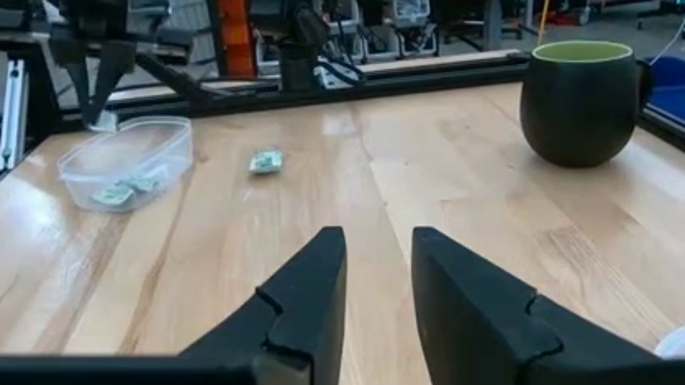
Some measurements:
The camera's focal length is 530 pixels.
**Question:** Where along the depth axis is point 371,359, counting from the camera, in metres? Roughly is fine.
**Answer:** 0.32 meters

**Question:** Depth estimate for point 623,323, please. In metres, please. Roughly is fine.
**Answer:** 0.33 meters

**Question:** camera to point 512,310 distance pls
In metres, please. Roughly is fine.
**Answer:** 0.07 meters

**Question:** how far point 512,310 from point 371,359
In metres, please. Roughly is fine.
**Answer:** 0.26 meters

